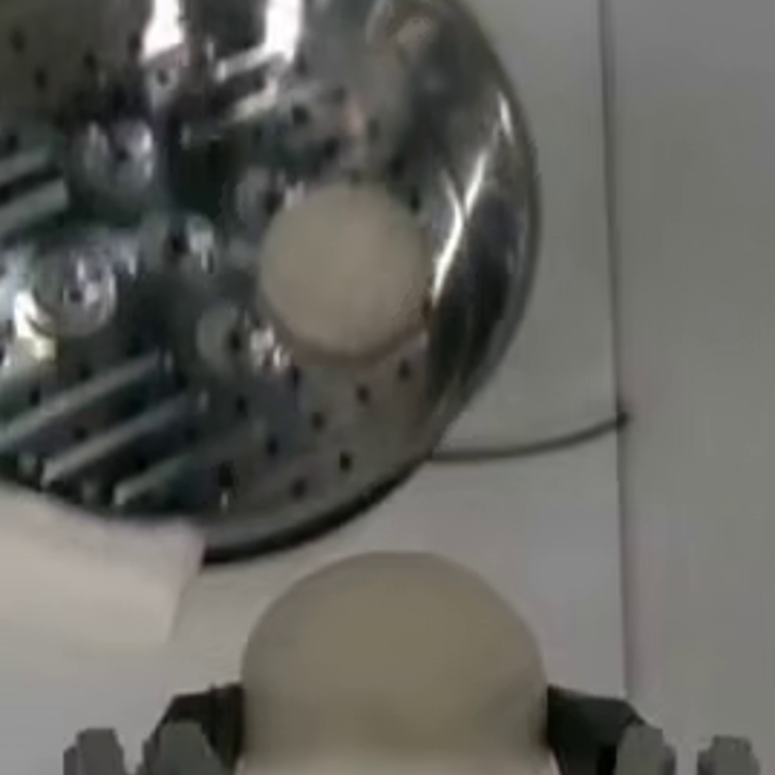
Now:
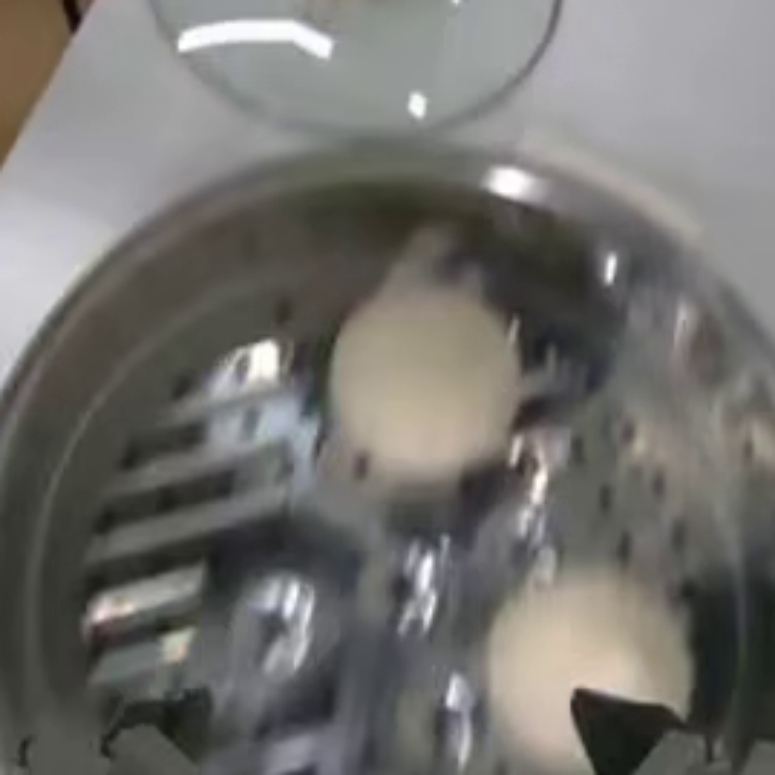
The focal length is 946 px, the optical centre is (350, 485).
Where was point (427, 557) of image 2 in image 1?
[194, 219]
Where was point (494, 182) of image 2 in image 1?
out of view
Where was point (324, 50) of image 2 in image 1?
out of view
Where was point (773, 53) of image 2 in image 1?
out of view
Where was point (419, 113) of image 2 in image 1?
out of view
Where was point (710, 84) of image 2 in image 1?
out of view
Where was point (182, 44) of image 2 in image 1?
out of view
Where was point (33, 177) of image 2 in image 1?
out of view
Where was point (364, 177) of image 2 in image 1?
out of view
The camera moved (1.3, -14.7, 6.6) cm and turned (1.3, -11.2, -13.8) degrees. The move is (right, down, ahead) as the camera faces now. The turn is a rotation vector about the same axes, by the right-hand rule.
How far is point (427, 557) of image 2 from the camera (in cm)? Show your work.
In image 1: (194, 219)
Lens distortion: small
Corrected for the turn = (194, 219) rotated by (-1.3, 11.2, 13.8) degrees = (443, 236)
Shift in y = 236 - 557 = -321 px
Pixels from centre = 236 - 485 = -249 px
Depth = (focal length × move down - pixels from centre × move ahead) / shift = (946 × (-14.7) - (-249) × 6.6) / (-321) = (-13906.2 - (-1643.4)) / (-321) = -12262.8 / (-321) = 38.2 cm
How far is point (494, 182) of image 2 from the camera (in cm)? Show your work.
In image 1: out of view, so can't triangulate
Estimated depth ≈ 35.2 cm
